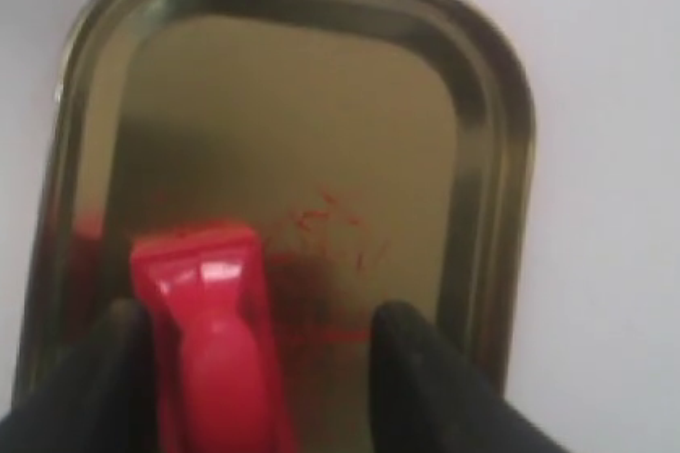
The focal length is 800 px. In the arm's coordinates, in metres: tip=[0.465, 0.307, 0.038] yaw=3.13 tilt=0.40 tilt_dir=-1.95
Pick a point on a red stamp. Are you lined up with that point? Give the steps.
Red stamp: pixel (213, 395)
Spot straight below the gripper: (266, 402)
Error right in the image ≈ -0.010 m
Error up in the image ≈ 0.006 m
Image right, in the arm's axes = (cos(yaw), sin(yaw)) = (cos(3.13), sin(3.13)) = (-1.000, 0.012)
Image up, in the arm's axes = (-sin(yaw), cos(yaw)) = (-0.012, -1.000)
Move = error right · image right + error up · image up = -0.010 · (-1.000, 0.012) + 0.006 · (-0.012, -1.000) = (0.010, -0.006) m
New position = tip + move = (0.465, 0.307) + (0.010, -0.006) = (0.475, 0.301) m
Length of the move = √(0.010² + (-0.006)²) = 0.012 m
Lined up (within 0.02 m)? 0.012 < 0.02, so yes
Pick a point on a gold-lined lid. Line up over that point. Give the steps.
Gold-lined lid: pixel (299, 2)
Spot straight below the gripper: (266, 402)
Error right in the image ≈ 0.008 m
Error up in the image ≈ 0.066 m
Image right, in the arm's axes = (cos(yaw), sin(yaw)) = (cos(3.13), sin(3.13)) = (-1.000, 0.012)
Image up, in the arm's axes = (-sin(yaw), cos(yaw)) = (-0.012, -1.000)
Move = error right · image right + error up · image up = 0.008 · (-1.000, 0.012) + 0.066 · (-0.012, -1.000) = (-0.009, -0.066) m
New position = tip + move = (0.465, 0.307) + (-0.009, -0.066) = (0.456, 0.241) m
Length of the move = √((-0.009)² + (-0.066)²) = 0.067 m
Lined up already (within 0.02 m)? 0.067 ≥ 0.02, so no
